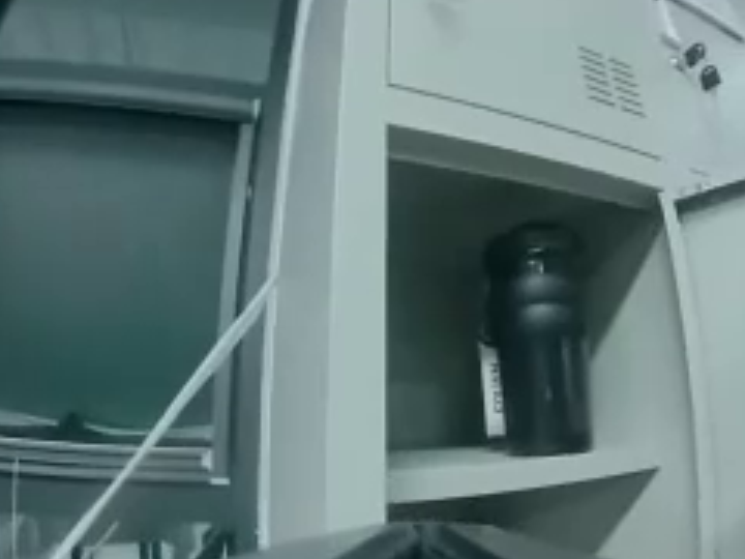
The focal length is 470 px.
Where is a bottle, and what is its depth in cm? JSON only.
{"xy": [532, 340], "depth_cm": 37.4}
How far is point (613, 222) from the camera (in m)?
0.460
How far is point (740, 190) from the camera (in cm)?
33.5
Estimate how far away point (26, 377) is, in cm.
88.5
